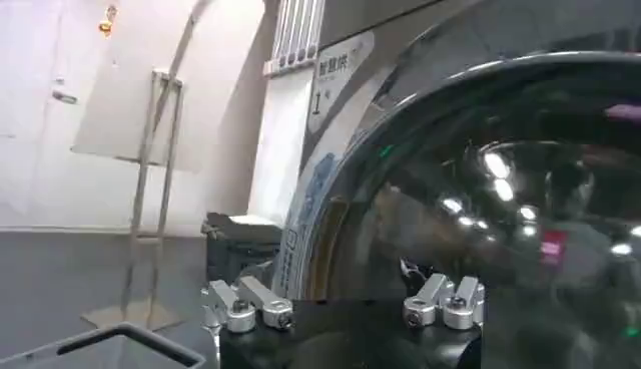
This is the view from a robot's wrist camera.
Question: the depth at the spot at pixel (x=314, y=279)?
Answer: 45.4 centimeters

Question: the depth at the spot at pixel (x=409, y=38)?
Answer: 37.6 centimeters

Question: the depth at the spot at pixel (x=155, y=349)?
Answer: 80.2 centimeters

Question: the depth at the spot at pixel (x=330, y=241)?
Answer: 45.1 centimeters

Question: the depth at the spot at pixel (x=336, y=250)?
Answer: 45.4 centimeters

